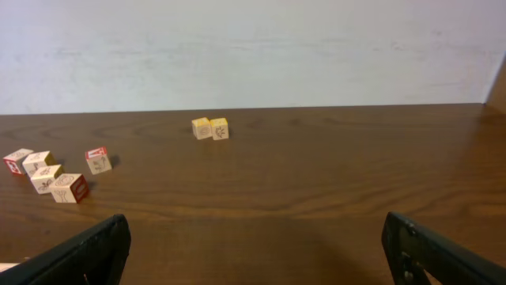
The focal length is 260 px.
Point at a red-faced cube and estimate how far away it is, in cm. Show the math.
Location: (69, 187)
Endpoints: (69, 173), (69, 202)
Size in pixels = 202 − 173 = 29 px
Actual size ≈ 3.9 cm
Distance = focal length × actual size ÷ size in pixels = 260 × 3.9 ÷ 29 = 35.0 cm
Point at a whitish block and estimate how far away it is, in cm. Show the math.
Location: (44, 176)
Endpoints: (36, 189), (53, 166)
Size in pixels = √((53 − 36)² + (189 − 166)²) = 29 px
Actual size ≈ 3.8 cm
Distance = focal length × actual size ÷ size in pixels = 260 × 3.8 ÷ 29 = 34.1 cm
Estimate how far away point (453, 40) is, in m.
0.54
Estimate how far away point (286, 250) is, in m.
0.28
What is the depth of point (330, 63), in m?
0.56
